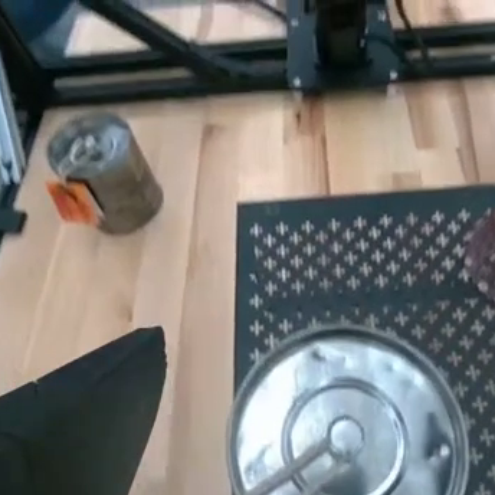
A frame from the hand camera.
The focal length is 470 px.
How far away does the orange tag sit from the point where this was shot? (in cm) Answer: Around 41.3 cm.
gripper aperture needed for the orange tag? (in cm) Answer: I'd say 3.7 cm.
